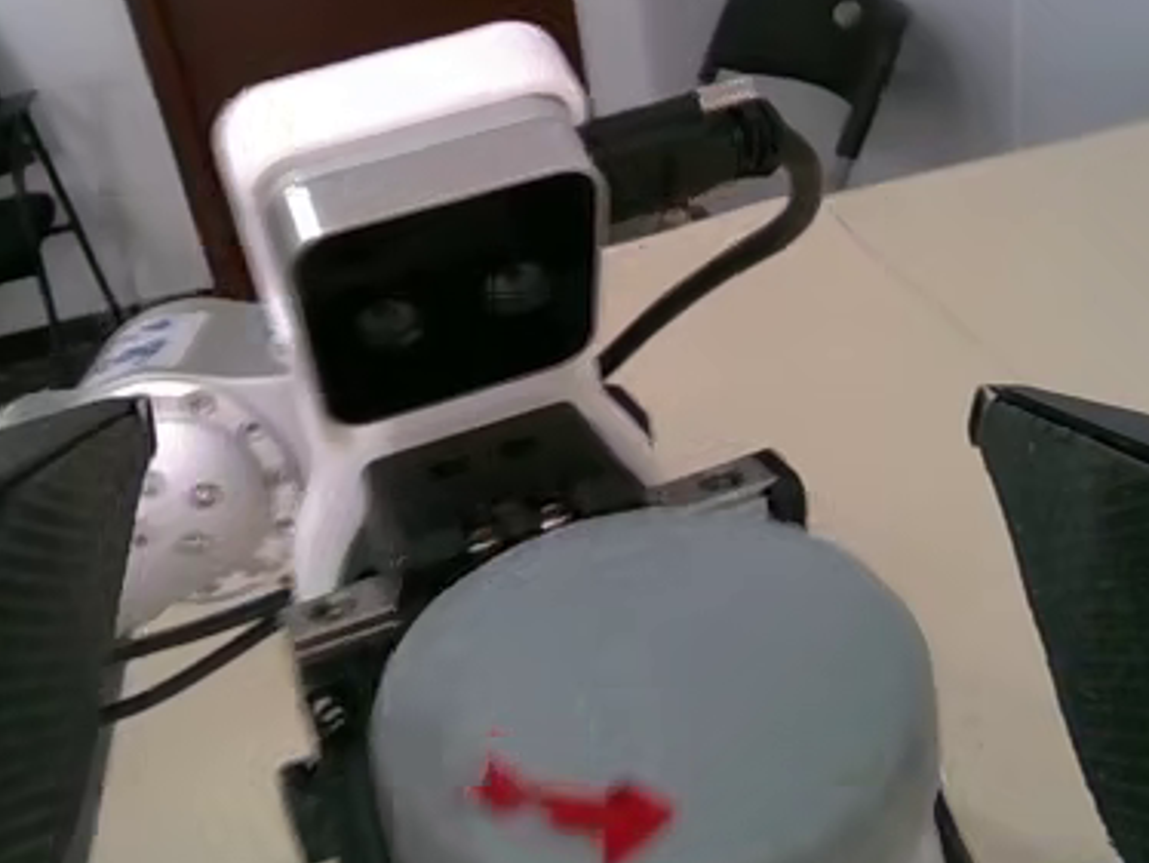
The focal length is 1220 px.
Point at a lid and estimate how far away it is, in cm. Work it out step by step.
Position in the image: (658, 747)
Endpoints: (377, 768), (932, 702)
Span in pixels = √((932 - 377)² + (768 - 702)²) = 559 px
Physical span ≈ 4.5 cm
Distance = focal length × physical span / span in pixels = 1220 × 4.5 / 559 = 9.8 cm
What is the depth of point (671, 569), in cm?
11.1
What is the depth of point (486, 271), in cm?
16.5
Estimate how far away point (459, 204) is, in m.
0.154
